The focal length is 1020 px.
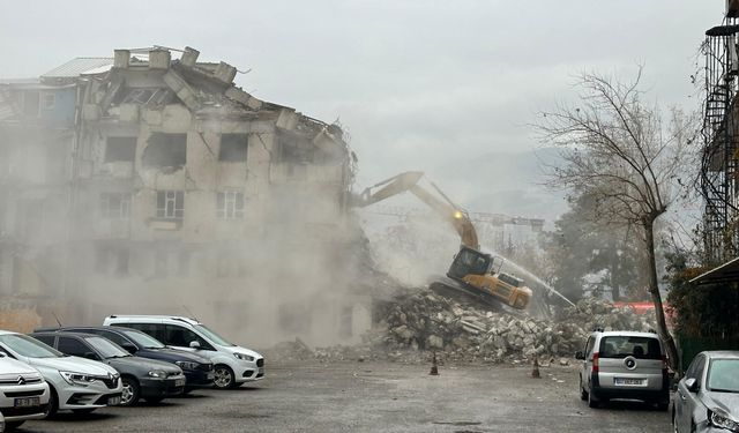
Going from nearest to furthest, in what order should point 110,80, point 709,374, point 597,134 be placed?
point 709,374
point 597,134
point 110,80

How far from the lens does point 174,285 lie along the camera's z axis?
53531 millimetres

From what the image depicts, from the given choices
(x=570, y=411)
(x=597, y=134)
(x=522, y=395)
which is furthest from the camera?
(x=597, y=134)

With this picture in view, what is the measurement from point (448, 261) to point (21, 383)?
192 feet

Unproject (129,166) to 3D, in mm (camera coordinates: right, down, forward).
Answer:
(-12933, -2680, 54812)

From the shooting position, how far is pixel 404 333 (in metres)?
47.7

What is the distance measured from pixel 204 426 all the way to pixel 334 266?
3658 cm

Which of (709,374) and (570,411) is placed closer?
(709,374)

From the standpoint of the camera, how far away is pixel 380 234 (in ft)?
232

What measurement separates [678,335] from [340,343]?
22511 mm

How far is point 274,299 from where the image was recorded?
5250cm

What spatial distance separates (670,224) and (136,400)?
26.8 m

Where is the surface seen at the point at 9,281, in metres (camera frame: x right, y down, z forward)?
(-19.53, 3.51, 55.12)

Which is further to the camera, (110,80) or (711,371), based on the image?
(110,80)

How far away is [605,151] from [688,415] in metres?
18.8

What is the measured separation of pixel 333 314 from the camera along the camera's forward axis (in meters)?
52.3

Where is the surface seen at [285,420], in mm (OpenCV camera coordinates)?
(-1438, 3510, 17438)

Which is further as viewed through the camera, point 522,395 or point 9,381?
point 522,395

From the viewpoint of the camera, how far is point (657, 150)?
32938 mm

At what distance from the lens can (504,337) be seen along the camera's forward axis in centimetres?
4522

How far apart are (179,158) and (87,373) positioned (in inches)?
1558

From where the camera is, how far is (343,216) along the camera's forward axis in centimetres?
5384

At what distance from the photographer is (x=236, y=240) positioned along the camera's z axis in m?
53.5
